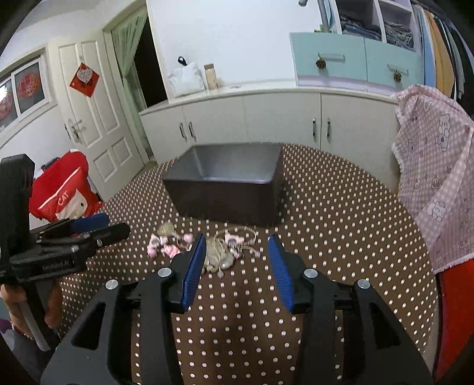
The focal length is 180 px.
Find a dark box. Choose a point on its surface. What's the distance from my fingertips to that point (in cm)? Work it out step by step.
Where the fingertips would meet: at (237, 244), depth ≈ 12.9 cm
Dark box: at (231, 184), depth ≈ 18.8 cm
Forward = object depth − fingertip depth = 18.8 − 12.9 = 5.9 cm
Right of the fingertips ≈ -0.6 cm
Down from the fingertips ≈ -4.7 cm
Straight-line distance = √(forward² + right² + down²) = √(5.9² + (-0.6)² + (-4.7)²) = 7.6 cm
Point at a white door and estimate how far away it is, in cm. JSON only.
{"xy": [92, 127], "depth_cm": 131.4}
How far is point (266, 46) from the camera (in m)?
0.912
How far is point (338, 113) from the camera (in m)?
0.679
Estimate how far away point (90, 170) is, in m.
1.353
